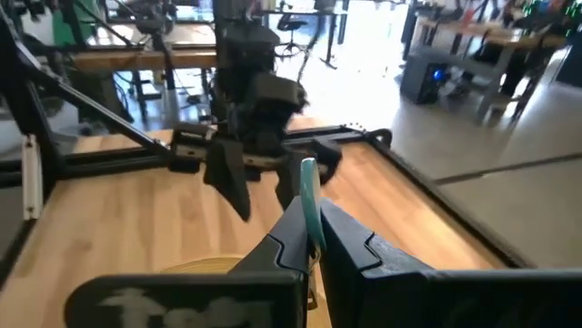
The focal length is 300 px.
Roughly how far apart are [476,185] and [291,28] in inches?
133.39

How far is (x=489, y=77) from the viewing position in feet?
9.657

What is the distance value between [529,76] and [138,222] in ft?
12.795

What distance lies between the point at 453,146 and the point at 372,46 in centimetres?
260.9

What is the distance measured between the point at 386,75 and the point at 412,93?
0.914 meters

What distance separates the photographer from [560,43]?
2.836 metres

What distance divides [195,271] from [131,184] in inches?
10.57

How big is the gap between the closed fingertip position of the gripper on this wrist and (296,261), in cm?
4.7

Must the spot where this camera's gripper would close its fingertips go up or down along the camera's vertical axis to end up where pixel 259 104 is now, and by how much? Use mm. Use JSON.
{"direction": "up", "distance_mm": 76}

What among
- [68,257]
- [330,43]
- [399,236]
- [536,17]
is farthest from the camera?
[330,43]

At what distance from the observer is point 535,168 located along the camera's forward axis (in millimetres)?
2411

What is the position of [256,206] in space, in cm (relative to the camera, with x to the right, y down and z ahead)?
(-6.2, 8.3, 56.7)

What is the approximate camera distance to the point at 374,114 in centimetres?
312.3

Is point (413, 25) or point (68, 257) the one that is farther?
point (413, 25)

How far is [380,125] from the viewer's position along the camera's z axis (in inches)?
114.66

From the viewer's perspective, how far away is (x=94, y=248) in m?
0.461

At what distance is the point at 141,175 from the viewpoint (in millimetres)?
624

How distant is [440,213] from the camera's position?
1.903 ft

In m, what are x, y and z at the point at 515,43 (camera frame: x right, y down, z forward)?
(2.038, -1.074, 2.645)

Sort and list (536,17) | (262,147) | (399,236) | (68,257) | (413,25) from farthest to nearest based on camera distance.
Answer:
(413,25), (536,17), (399,236), (68,257), (262,147)

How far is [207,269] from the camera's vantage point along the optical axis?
44.1 centimetres

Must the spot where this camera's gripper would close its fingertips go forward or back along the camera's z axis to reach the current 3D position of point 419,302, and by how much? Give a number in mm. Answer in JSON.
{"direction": "back", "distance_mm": 68}

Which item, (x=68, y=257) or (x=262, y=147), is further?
(x=68, y=257)

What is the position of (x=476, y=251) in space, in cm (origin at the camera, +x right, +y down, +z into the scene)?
(31.9, 15.2, 50.1)

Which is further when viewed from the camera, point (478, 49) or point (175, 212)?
point (478, 49)

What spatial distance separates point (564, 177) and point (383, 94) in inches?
76.73

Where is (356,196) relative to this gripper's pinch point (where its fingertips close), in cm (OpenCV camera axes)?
(12.7, 5.1, 50.3)
